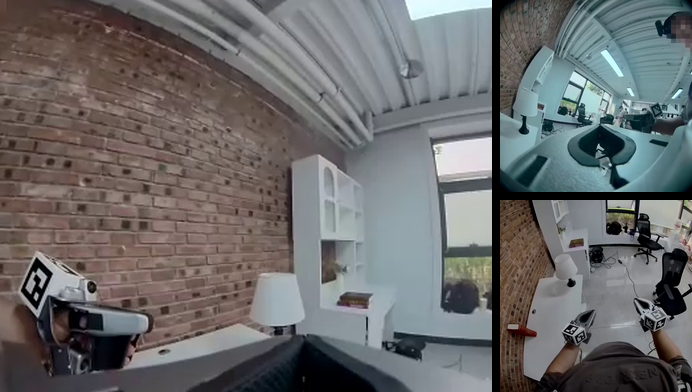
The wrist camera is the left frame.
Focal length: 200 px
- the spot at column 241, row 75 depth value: 1.56 m.
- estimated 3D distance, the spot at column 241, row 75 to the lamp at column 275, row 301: 1.62 m.
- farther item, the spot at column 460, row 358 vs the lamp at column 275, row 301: The spot at column 460, row 358.
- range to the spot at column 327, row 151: 2.27 m.
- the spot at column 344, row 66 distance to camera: 1.70 m.
